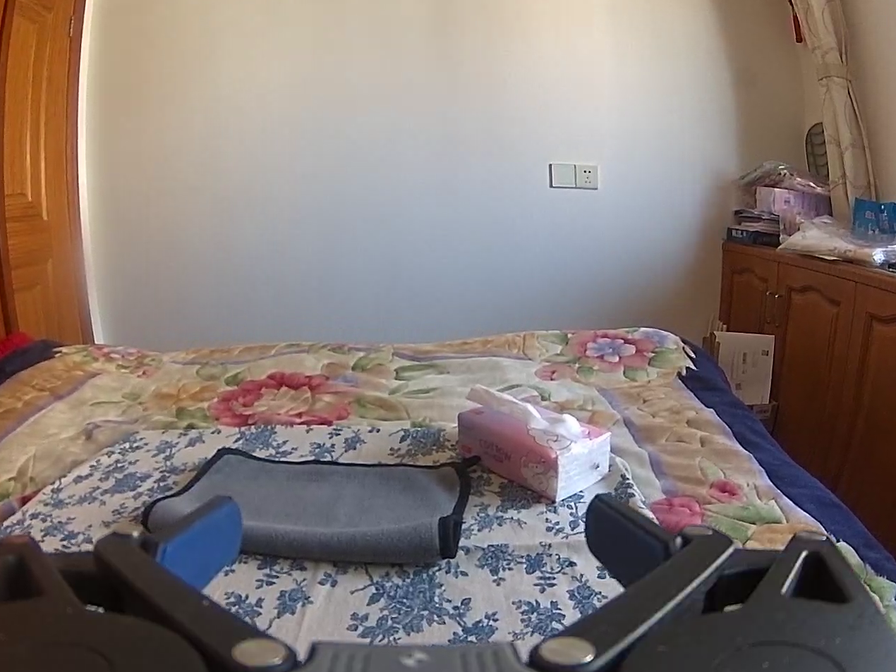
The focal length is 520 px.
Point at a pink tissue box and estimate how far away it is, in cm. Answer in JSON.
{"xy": [548, 462], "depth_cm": 49.0}
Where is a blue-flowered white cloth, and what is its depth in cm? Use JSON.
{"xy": [525, 574], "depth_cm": 39.3}
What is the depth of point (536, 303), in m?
1.779
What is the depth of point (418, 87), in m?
1.589
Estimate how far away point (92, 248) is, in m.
1.839
